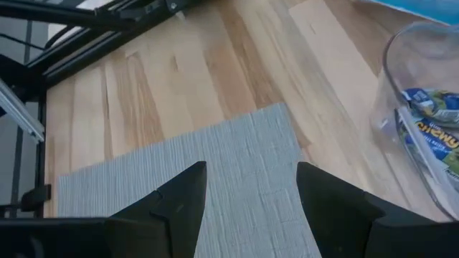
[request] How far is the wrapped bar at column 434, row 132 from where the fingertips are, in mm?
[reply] 185
